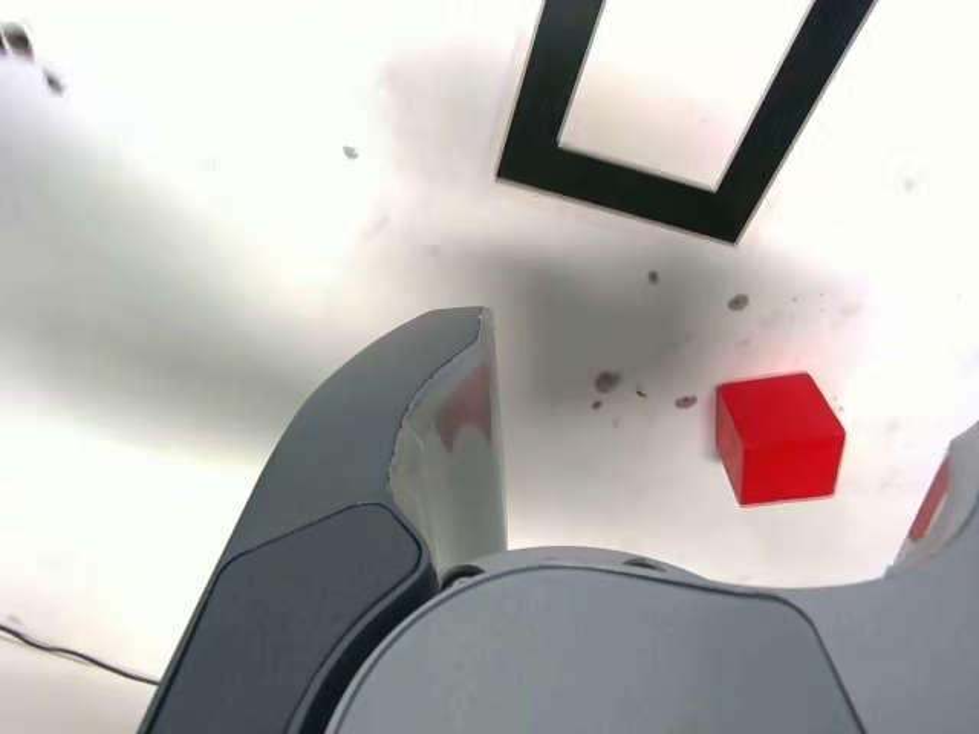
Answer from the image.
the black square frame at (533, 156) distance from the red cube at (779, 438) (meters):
0.147
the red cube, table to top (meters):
0.042
